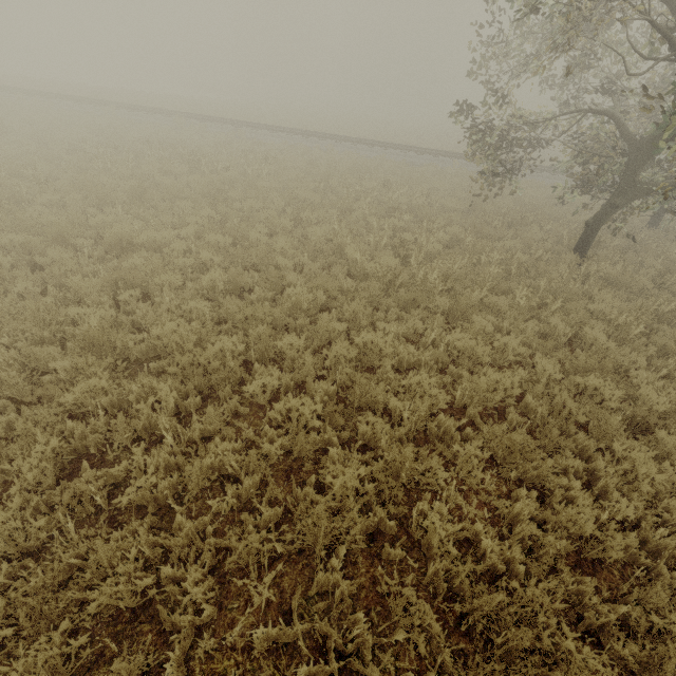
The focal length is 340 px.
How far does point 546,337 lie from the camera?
7387 mm

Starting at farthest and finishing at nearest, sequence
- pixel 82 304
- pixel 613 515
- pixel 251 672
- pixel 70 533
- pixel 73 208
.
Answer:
pixel 73 208
pixel 82 304
pixel 613 515
pixel 70 533
pixel 251 672

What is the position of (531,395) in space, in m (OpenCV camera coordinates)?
(3.25, 0.96, 5.66)

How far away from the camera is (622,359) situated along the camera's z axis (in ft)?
21.8

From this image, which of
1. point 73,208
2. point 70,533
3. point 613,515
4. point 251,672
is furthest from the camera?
point 73,208

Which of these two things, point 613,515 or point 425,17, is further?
point 425,17

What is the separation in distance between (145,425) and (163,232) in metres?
5.50

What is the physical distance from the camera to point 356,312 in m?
6.64

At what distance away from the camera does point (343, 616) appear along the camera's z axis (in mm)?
3232

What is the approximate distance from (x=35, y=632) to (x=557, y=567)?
4.99 m

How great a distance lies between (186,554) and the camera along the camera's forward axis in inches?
134

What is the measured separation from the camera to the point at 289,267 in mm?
8477

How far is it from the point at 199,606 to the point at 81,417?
3020 millimetres

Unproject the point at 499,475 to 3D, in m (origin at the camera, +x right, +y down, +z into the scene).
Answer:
(2.20, 1.89, 4.62)

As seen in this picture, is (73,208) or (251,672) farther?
(73,208)

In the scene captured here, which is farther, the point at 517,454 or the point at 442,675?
the point at 517,454

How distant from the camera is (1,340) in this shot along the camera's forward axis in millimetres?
5152

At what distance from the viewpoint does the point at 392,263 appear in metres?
8.25

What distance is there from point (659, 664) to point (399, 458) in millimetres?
2841
